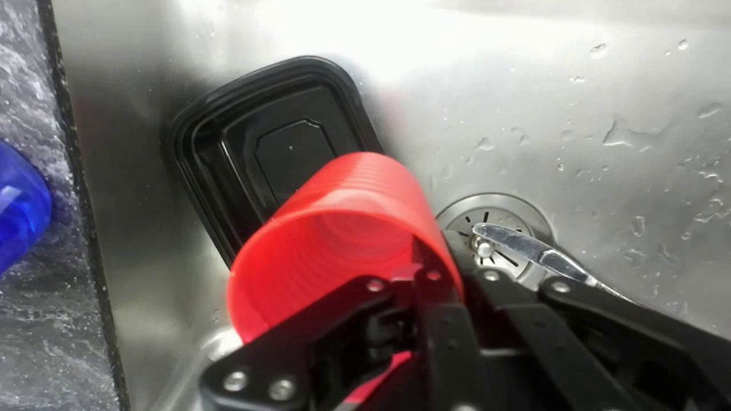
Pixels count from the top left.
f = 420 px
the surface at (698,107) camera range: 31cm
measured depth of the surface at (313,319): 10cm
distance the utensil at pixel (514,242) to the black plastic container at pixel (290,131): 21cm
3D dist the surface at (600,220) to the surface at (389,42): 22cm
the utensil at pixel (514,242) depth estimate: 36cm
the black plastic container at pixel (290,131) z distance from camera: 34cm
